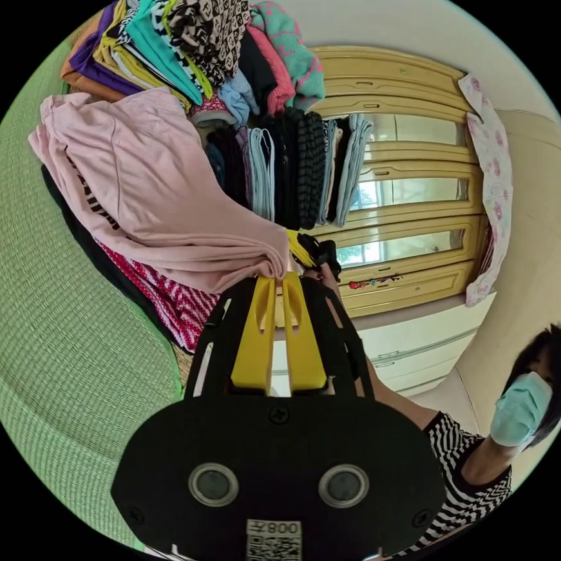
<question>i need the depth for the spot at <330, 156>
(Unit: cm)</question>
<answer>Somewhere near 49 centimeters.</answer>
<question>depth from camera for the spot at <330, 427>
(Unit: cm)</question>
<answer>About 4 centimeters from the camera.</answer>
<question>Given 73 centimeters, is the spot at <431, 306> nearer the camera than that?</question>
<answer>no</answer>
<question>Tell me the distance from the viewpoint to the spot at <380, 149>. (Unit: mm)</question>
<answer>The camera is 690 millimeters from the spot at <380, 149>.</answer>
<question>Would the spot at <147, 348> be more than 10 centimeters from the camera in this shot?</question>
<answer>yes</answer>
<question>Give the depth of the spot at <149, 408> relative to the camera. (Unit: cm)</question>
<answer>About 17 centimeters from the camera.</answer>
